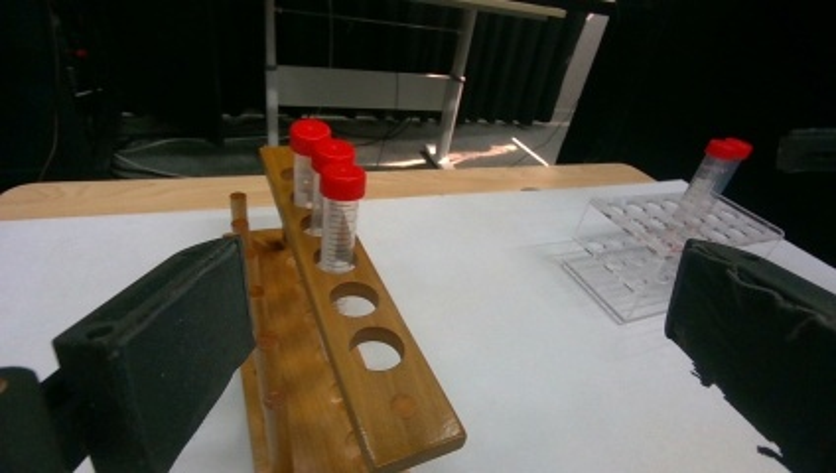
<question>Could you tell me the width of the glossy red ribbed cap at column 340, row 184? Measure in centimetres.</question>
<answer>~1.9 centimetres</answer>
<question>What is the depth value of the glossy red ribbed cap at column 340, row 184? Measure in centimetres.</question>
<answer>~18.9 centimetres</answer>
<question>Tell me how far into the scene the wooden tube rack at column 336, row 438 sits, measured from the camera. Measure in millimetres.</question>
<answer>~212 millimetres</answer>
